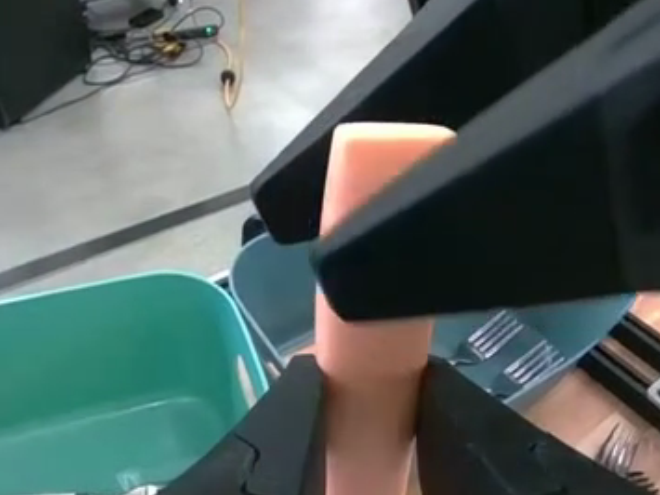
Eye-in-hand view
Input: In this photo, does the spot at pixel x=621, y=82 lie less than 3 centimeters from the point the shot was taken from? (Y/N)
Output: N
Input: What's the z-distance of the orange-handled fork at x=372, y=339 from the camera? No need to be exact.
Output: 9 centimeters from the camera.
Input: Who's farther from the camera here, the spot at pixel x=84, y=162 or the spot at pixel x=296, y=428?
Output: That would be the spot at pixel x=84, y=162.
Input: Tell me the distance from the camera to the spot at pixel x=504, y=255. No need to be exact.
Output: About 7 centimeters.
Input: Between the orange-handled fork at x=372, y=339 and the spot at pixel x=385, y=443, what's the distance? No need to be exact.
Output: Roughly 2 centimeters.
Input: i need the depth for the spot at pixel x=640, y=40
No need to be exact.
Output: Around 7 centimeters.
